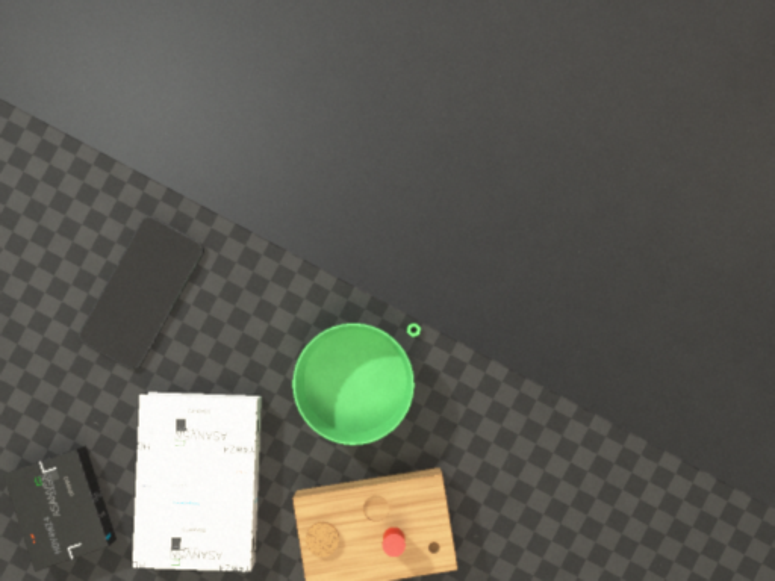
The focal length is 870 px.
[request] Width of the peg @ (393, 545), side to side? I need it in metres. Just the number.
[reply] 0.023
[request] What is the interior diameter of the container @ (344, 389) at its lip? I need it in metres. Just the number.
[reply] 0.123
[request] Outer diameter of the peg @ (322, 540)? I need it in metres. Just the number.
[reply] 0.035
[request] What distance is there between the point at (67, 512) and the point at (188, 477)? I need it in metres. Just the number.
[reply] 0.135
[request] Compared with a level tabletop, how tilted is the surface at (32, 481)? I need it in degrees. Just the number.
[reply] 0
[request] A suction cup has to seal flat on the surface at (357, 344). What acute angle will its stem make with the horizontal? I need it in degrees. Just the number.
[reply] 90
